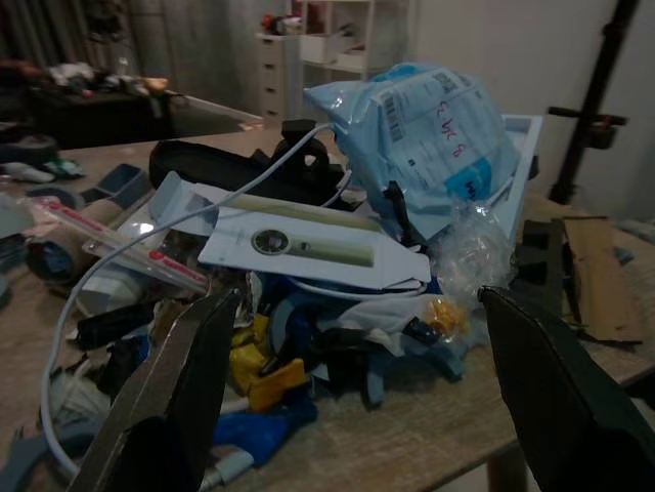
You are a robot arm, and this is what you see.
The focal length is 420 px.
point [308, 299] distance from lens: 0.285 m
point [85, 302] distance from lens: 0.307 m
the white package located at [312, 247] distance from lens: 0.302 m
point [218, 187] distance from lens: 0.372 m
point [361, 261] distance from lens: 0.295 m
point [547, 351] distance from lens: 0.078 m
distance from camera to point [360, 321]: 0.256 m
